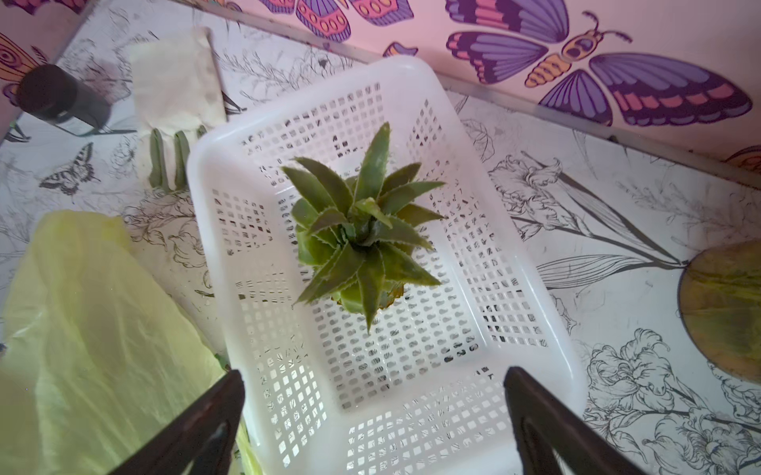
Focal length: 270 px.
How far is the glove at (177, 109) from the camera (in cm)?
41.7
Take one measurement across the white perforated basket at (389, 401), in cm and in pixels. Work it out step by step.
True span ≈ 27.0 cm
Edges: (228, 351), (518, 236)
Span in pixels = √((518 - 228)² + (351 - 236)²) = 312 px
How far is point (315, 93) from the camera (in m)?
0.28
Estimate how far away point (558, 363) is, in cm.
22.4
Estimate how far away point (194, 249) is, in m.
0.36
